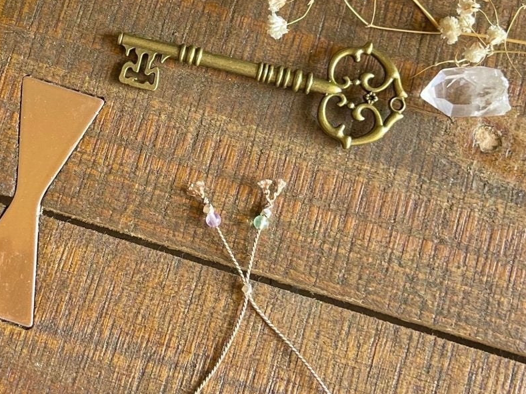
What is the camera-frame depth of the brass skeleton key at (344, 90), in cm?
30.2
